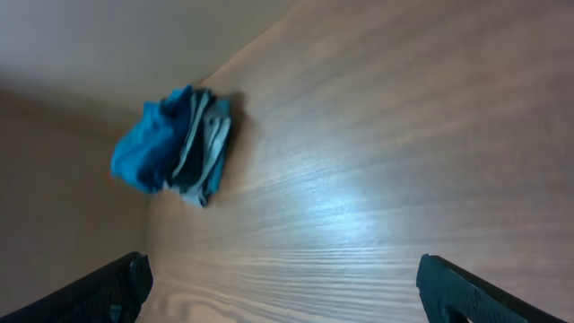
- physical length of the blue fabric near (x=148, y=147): 0.232 meters
